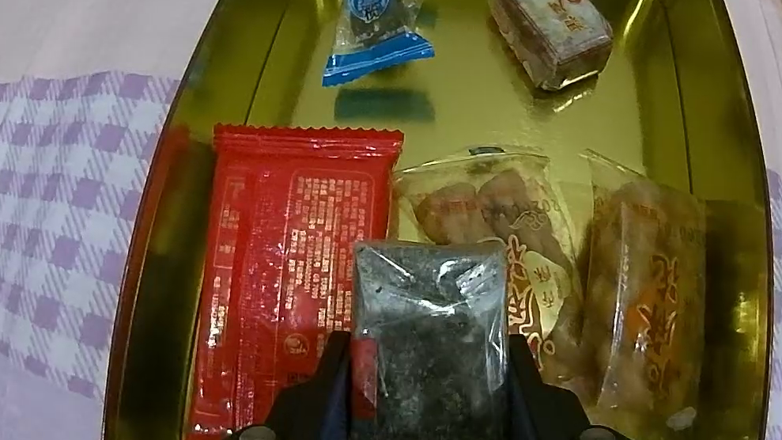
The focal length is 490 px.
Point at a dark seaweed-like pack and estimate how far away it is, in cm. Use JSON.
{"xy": [432, 357], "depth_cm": 10.1}
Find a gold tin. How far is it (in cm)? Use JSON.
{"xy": [732, 127], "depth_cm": 13.8}
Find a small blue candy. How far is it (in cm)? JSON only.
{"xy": [380, 28], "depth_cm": 17.5}
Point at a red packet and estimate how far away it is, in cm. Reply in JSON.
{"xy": [289, 270], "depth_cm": 13.5}
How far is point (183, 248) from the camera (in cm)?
14.0
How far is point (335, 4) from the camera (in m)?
0.201
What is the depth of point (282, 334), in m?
0.130
